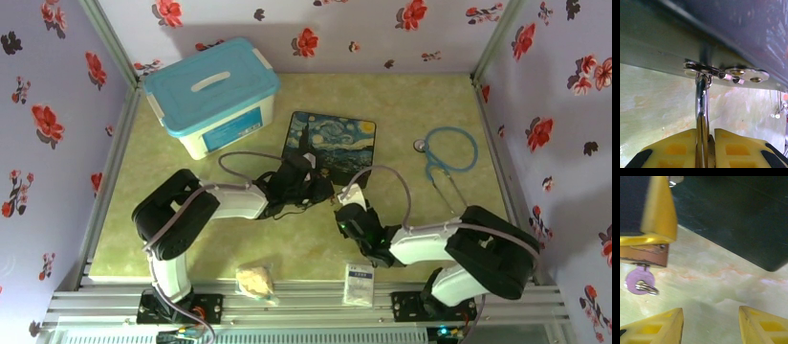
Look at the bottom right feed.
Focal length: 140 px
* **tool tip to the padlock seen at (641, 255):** 2.3 in
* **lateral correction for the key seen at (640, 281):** left
